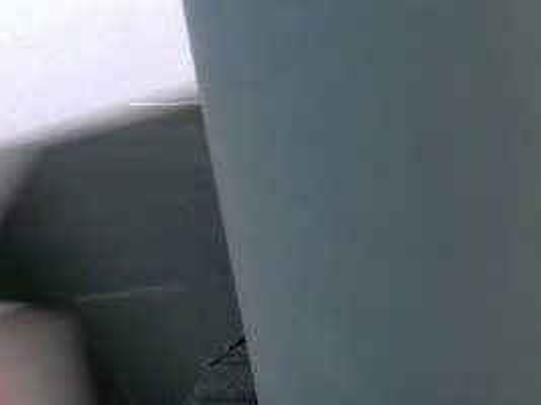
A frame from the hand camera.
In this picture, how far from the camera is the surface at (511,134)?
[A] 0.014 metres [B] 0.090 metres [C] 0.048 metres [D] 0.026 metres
C
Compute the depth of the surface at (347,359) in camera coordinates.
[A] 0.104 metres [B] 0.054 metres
B
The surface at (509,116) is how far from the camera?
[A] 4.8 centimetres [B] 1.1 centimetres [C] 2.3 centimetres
A
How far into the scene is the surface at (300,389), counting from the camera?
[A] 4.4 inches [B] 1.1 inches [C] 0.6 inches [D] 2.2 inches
D
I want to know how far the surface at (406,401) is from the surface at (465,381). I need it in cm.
0.4 centimetres.
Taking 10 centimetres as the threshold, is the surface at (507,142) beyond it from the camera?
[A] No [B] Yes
A
